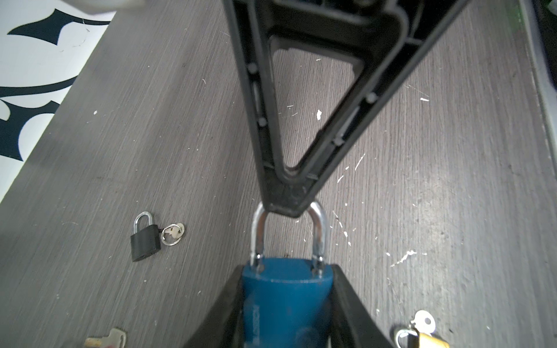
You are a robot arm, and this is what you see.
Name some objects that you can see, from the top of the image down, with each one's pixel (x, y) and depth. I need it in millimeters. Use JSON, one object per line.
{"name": "black padlock", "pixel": [144, 243], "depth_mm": 223}
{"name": "silver key", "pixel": [423, 322], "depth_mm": 156}

